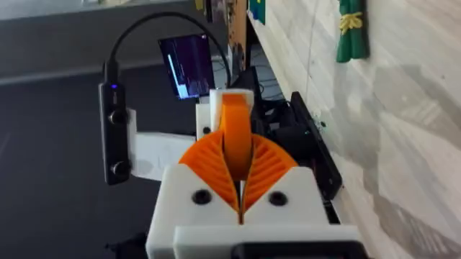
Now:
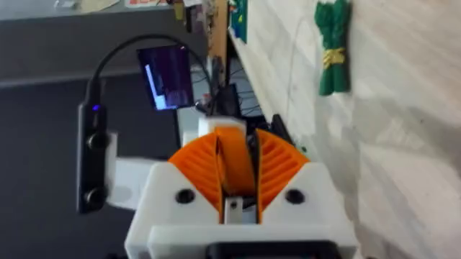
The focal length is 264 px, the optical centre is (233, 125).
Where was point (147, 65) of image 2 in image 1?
[168, 54]
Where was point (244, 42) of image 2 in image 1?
[263, 24]
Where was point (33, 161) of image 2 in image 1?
[66, 150]
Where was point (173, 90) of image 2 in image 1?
[194, 78]
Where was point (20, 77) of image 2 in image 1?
[52, 71]
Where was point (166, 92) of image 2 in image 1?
[187, 81]
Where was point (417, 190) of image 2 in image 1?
[438, 152]
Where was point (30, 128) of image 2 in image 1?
[63, 119]
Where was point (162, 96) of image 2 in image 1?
[184, 85]
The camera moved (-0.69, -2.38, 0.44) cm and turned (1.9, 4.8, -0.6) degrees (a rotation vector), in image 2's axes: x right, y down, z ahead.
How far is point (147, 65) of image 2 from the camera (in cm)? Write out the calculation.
Match in image 1: (168, 54)
Lens distortion: small
With the camera's turn undone = (168, 54) rotated by (-1.9, -4.8, 0.6) degrees = (145, 61)
Shift in y = 61 - 65 = -4 px, too small to triangulate
Depth by eye: about 202.7 cm
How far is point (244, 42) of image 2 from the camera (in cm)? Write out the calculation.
Match in image 1: (263, 24)
Lens distortion: small
With the camera's turn undone = (263, 24) rotated by (-1.9, -4.8, 0.6) degrees = (242, 35)
Shift in y = 35 - 42 = -7 px, too small to triangulate
Depth by eye: about 67.7 cm
